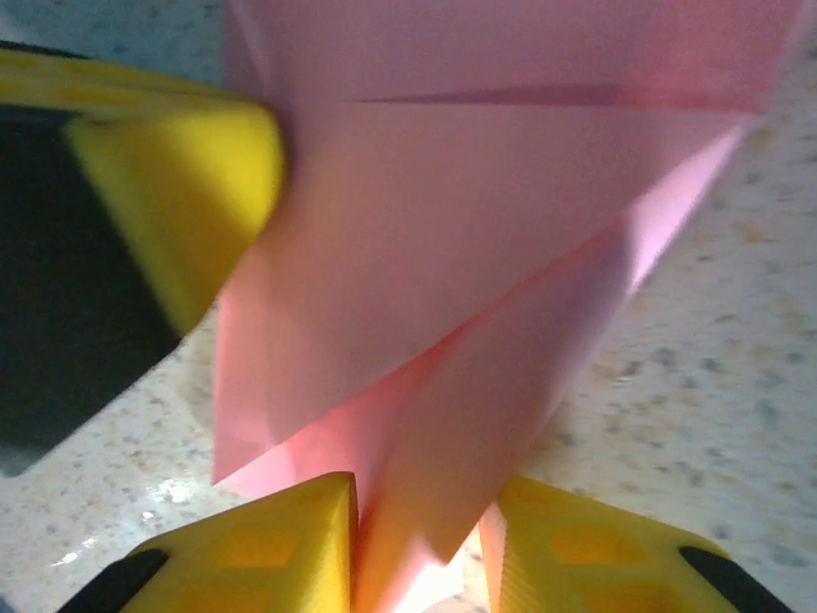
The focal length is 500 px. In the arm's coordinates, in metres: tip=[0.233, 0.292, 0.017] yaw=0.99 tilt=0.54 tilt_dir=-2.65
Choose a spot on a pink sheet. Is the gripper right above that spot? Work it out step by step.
Pink sheet: pixel (503, 158)
Where the gripper would land: (417, 497)
Offset right in the image ≈ 0.013 m
Offset up in the image ≈ 0.060 m
Image right, in the arm's axes = (cos(yaw), sin(yaw)) = (cos(0.99), sin(0.99)) = (0.549, 0.836)
Image up, in the arm's axes = (-sin(yaw), cos(yaw)) = (-0.836, 0.549)
Move = offset right × image right + offset up × image up = 0.013 × (0.549, 0.836) + 0.060 × (-0.836, 0.549) = (-0.043, 0.044) m
Goal = tip + move = (0.233, 0.292) + (-0.043, 0.044) = (0.190, 0.336) m
Distance to move = √((-0.043)² + 0.044²) = 0.062 m
Lined up (within 0.02 m)? 0.062 ≥ 0.02, so no
